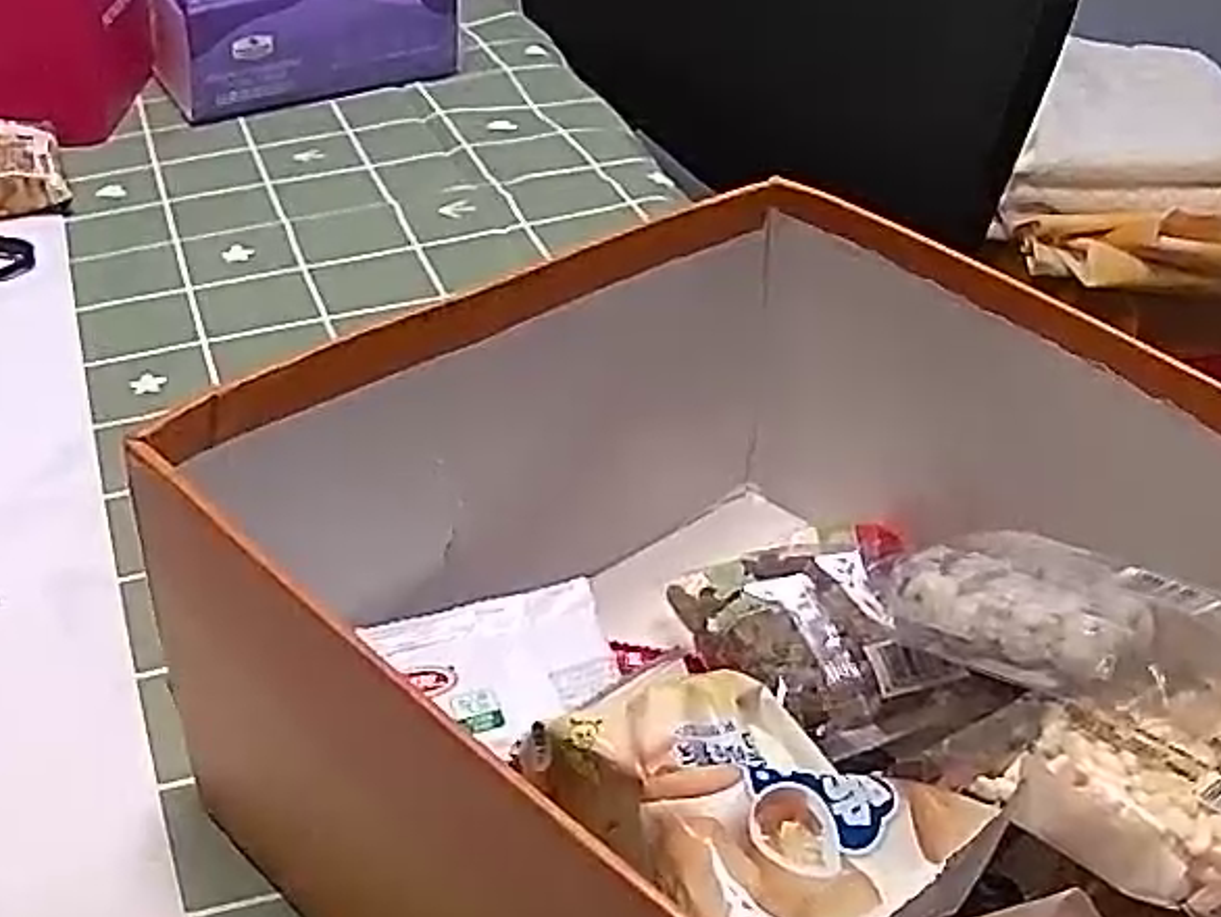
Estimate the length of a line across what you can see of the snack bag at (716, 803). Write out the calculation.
Real size ~ 8.2 cm
Endpoints: (558, 717), (920, 914)
Size in the image = sqrt((920 - 558)**2 + (914 - 717)**2) = 412 px
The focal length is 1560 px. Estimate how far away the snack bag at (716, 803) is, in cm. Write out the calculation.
Distance from the camera = focal length * real size / size in the image = 1560 * 8.2 / 412 = 31.0 cm
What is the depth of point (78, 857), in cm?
38.1
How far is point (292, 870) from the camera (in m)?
0.36
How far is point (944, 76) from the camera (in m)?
0.66
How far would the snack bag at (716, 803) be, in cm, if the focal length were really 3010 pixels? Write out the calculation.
Distance from the camera = focal length * real size / size in the image = 3010 * 8.2 / 412 = 59.9 cm
